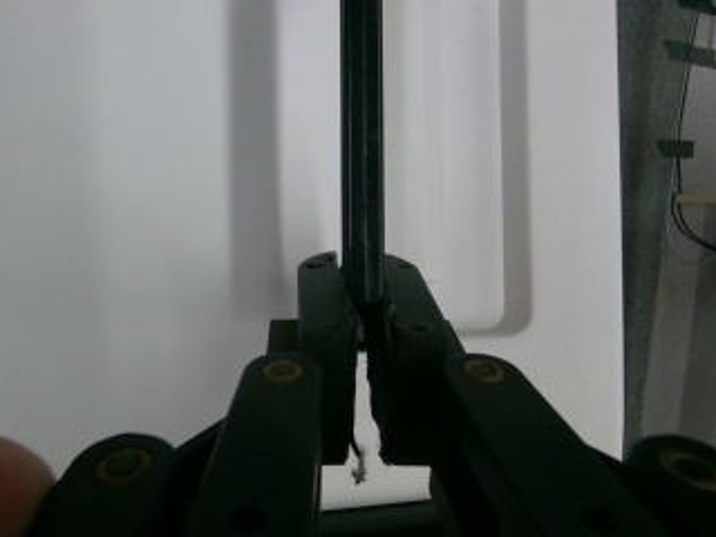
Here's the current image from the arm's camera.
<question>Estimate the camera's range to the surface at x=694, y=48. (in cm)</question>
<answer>134.9 centimeters</answer>
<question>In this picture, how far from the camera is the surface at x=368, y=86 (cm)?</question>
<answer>9.2 centimeters</answer>
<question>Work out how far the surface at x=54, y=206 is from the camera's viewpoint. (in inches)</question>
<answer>5.9 inches</answer>
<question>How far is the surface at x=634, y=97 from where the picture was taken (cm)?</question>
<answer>129.1 centimeters</answer>
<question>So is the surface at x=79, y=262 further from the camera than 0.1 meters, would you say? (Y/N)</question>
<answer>Y</answer>
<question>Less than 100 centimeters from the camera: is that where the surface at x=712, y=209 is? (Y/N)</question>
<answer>N</answer>
